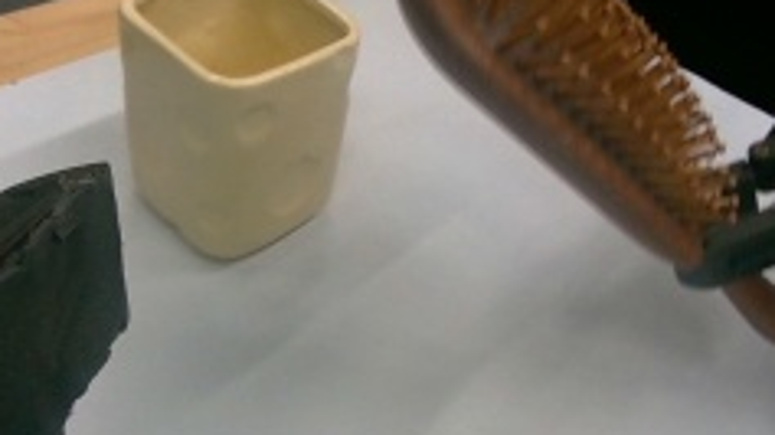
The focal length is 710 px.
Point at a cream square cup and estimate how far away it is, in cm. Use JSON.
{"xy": [240, 44], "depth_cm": 35.5}
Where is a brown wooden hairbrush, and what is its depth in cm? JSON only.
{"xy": [528, 31], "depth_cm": 19.3}
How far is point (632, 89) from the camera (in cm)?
21.6
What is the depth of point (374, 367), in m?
0.32
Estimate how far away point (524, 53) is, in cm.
19.1
